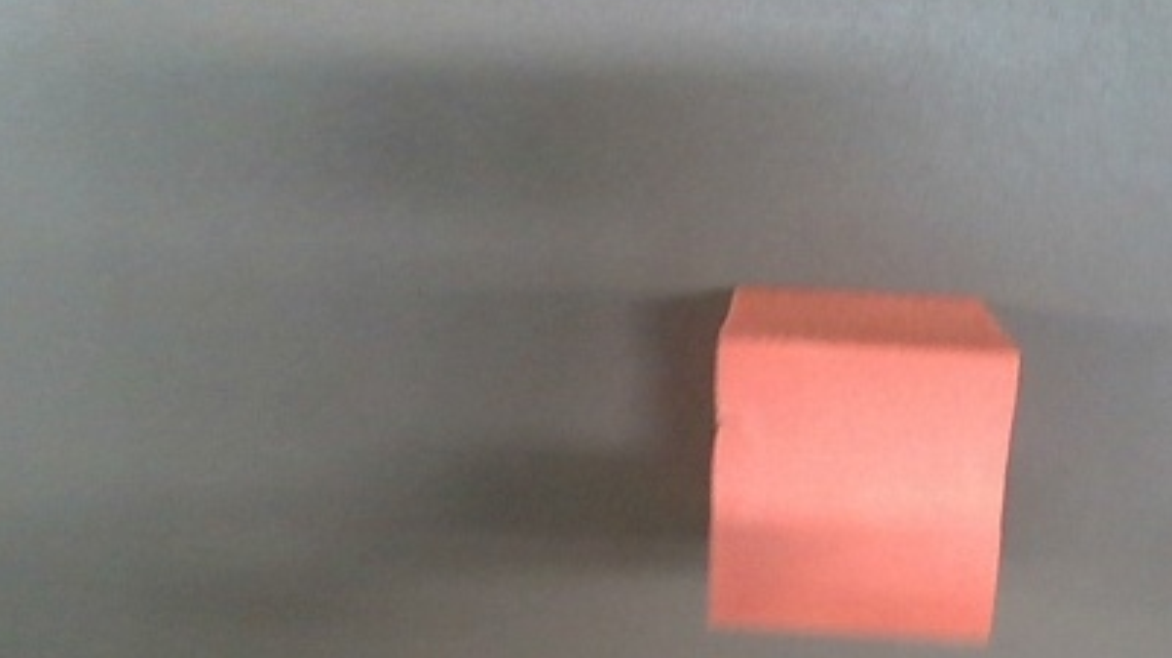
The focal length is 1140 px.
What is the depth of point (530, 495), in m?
0.30
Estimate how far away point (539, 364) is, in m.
0.29
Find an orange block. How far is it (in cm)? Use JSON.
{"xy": [866, 405], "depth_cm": 23.1}
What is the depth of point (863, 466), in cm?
23.4
